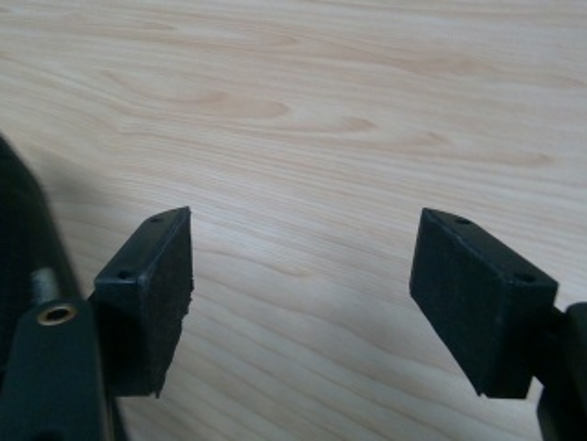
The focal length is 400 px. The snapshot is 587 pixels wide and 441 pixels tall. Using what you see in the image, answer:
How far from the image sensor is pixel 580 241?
173 mm

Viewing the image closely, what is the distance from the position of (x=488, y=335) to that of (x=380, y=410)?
82 millimetres

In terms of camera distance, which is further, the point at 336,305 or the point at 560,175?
the point at 560,175

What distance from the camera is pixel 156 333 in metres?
0.07

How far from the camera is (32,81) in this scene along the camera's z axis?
0.27 meters

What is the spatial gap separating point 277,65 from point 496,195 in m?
0.15

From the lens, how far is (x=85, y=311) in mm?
65

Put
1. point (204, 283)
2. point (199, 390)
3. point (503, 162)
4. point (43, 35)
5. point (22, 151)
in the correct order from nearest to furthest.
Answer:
point (199, 390)
point (204, 283)
point (503, 162)
point (22, 151)
point (43, 35)

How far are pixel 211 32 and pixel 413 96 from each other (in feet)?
0.50

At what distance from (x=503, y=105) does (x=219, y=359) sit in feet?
0.63

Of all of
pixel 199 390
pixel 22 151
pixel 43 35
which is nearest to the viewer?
pixel 199 390

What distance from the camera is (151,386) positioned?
0.240ft

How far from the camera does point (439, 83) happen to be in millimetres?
232

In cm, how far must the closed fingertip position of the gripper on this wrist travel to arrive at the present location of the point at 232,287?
7.0

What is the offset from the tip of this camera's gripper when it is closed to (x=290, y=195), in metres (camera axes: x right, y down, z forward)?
(-0.002, -0.019, 0.085)

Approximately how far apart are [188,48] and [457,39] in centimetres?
17.6

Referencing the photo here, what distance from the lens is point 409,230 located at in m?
0.18

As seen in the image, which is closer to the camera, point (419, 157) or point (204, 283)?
point (204, 283)

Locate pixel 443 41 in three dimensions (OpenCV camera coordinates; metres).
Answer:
(0.091, -0.110, 0.251)

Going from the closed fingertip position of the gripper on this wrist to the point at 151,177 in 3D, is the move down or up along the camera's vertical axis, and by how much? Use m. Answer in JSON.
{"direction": "up", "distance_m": 0.030}

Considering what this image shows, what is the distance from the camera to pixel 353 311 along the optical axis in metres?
0.16

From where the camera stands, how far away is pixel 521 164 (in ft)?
0.64

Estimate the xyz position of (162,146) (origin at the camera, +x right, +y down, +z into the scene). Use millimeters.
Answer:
(-76, -43, 225)

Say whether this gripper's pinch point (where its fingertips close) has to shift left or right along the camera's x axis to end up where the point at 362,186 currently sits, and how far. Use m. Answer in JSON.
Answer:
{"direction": "right", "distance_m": 0.033}

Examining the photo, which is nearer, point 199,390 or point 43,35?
point 199,390

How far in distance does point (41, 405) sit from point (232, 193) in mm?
158

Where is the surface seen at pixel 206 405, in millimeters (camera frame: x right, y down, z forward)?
(-33, 70, 148)
